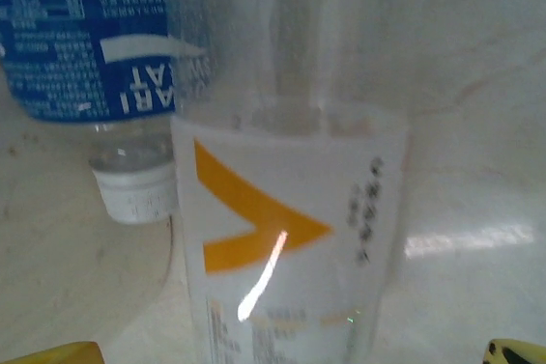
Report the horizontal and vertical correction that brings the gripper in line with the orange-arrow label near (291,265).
Just 0.0cm left and 2.1cm up.
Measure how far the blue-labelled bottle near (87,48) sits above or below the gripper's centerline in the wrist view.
I'd say 6.9cm up.
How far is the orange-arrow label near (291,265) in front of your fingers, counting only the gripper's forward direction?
1.0cm along the approach axis.
